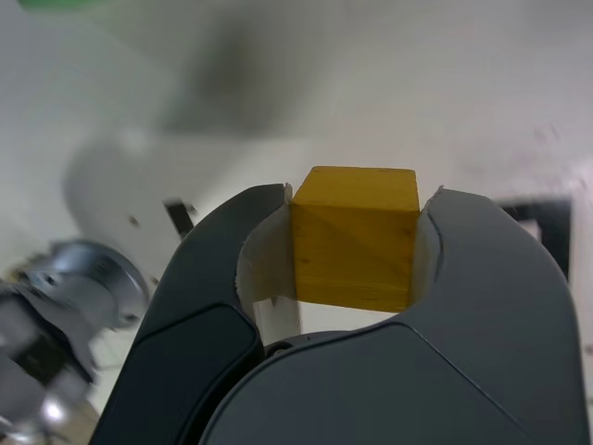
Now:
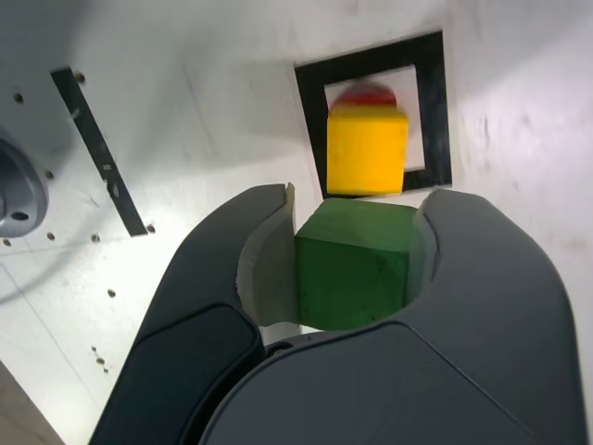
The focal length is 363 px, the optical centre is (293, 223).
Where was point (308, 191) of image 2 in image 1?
hidden
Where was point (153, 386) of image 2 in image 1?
on the gripper
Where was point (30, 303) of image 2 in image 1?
hidden
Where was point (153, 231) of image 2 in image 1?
hidden
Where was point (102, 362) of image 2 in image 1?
hidden
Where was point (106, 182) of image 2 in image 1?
hidden
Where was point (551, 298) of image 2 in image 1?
on the gripper
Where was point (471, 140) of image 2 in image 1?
[592, 295]
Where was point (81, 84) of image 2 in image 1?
[192, 217]
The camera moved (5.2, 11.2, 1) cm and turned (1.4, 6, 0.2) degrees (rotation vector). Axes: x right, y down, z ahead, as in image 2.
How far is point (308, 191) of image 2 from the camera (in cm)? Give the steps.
In image 1: hidden, so can't triangulate
Depth by eye ≈ 29.0 cm
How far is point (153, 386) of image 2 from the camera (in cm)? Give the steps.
In image 1: it moves with the camera, so can't triangulate
Depth by eye ≈ 6.1 cm
